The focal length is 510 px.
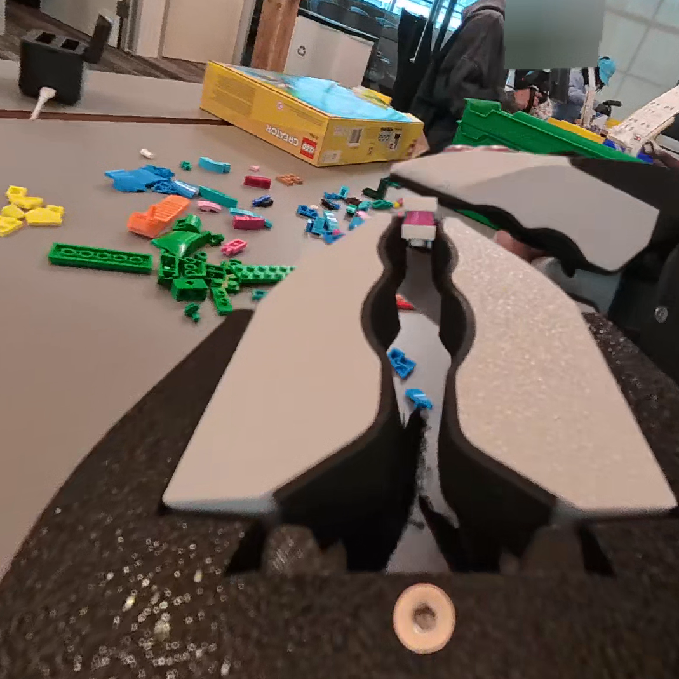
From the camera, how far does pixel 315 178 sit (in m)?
0.544

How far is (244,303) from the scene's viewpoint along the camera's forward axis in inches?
12.24

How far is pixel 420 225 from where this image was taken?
0.393 feet

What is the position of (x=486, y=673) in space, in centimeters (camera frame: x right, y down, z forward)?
(1.4, 2.9, 5.0)

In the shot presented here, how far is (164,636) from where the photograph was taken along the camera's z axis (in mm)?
56

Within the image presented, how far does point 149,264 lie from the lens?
0.308 meters

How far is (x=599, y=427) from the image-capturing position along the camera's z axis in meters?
0.071

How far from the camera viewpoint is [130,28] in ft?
13.319

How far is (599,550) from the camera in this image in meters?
0.060

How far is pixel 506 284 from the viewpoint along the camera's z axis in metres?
0.097
